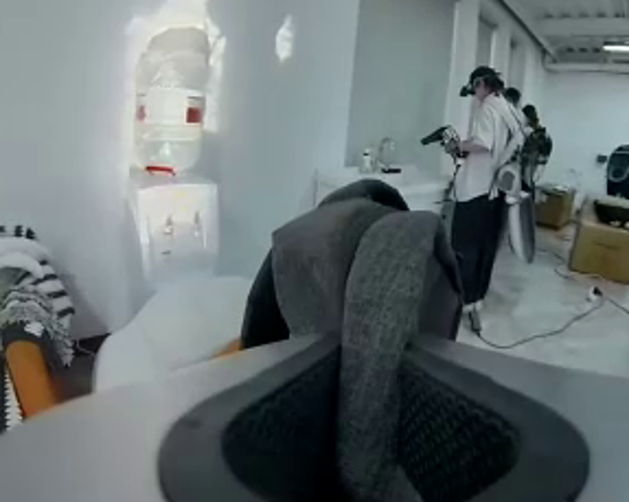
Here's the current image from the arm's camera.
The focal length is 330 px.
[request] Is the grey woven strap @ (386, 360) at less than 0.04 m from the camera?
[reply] no
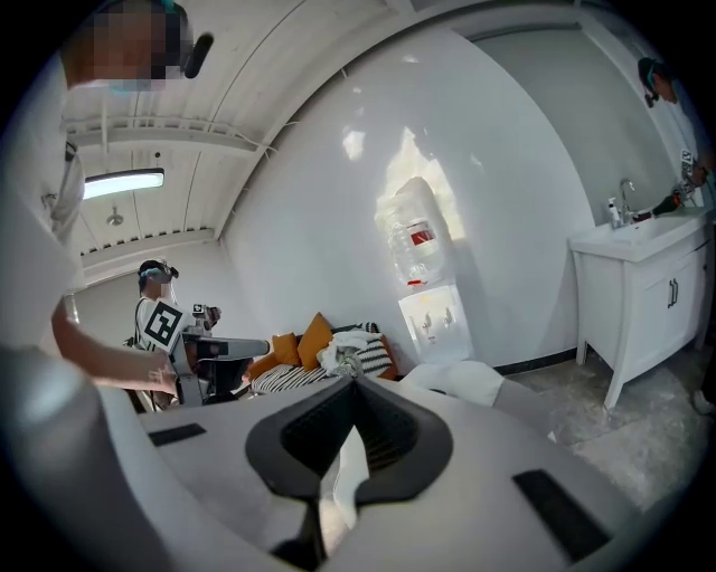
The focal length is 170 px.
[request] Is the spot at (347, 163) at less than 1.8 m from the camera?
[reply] yes
